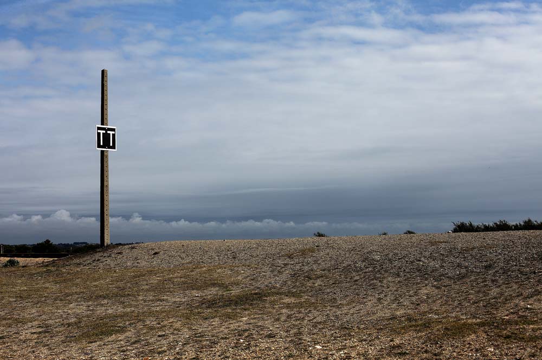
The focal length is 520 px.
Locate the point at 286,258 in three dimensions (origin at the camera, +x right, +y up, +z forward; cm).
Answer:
(57, -282, 1856)

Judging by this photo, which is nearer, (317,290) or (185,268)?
(317,290)

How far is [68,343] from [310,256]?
33.0 ft

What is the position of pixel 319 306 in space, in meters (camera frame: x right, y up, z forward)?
(1.13, -2.94, 12.04)

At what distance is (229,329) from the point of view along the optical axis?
33.1 ft

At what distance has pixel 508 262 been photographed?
14.5 metres

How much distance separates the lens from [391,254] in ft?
56.8

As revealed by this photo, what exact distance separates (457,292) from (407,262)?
3.89 m

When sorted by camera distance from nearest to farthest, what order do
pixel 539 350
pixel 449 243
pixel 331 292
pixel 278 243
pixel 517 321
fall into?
pixel 539 350 < pixel 517 321 < pixel 331 292 < pixel 449 243 < pixel 278 243

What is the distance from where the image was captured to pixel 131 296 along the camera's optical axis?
14.5m

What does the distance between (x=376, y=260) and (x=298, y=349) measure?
869 centimetres

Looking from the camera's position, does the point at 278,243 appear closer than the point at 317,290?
No

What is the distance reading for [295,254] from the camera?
62.7ft

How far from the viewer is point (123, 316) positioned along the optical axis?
38.9 feet

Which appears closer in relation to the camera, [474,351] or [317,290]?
[474,351]

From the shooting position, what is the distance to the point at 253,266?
17.9 m

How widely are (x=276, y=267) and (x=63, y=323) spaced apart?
7453mm

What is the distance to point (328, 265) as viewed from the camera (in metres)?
16.8

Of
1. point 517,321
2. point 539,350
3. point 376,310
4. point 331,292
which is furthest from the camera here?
point 331,292

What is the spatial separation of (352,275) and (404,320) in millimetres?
5098

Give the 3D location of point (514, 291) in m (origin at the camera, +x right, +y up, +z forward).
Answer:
(5.40, -2.48, 11.50)

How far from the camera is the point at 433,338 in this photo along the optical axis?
8508mm

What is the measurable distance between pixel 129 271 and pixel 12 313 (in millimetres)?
6096
